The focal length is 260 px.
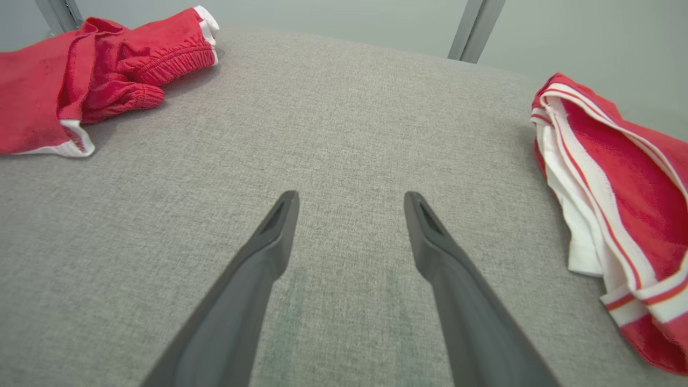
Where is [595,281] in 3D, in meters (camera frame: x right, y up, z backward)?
(0.148, -0.057, -0.147)

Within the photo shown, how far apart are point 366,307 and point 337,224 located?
0.05 m

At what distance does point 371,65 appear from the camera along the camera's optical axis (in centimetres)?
29.8

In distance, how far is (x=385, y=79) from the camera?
27.4 cm

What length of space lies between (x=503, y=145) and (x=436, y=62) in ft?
0.58

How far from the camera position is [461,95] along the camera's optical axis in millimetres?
268

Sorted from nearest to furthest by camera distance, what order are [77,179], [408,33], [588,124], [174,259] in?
[174,259], [77,179], [588,124], [408,33]

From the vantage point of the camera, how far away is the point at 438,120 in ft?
0.76

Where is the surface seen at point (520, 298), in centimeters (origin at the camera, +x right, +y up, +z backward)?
(9.5, -6.1, -13.8)

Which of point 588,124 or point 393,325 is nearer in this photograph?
point 393,325

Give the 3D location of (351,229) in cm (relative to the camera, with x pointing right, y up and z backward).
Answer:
(0.5, -2.6, -15.3)

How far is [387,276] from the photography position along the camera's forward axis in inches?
5.45

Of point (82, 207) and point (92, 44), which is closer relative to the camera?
point (82, 207)

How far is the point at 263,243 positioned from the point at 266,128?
0.468 ft

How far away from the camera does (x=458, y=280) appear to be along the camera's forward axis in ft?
0.22

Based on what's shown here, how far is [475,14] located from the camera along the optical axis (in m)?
0.56

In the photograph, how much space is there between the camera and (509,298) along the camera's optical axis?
0.450 feet

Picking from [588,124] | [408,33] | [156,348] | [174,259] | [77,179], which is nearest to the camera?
[156,348]

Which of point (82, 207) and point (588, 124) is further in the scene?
point (588, 124)

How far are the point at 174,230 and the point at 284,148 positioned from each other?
86 millimetres

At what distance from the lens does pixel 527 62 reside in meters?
0.62

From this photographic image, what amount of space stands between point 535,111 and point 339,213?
177 mm

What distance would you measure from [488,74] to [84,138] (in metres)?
0.41
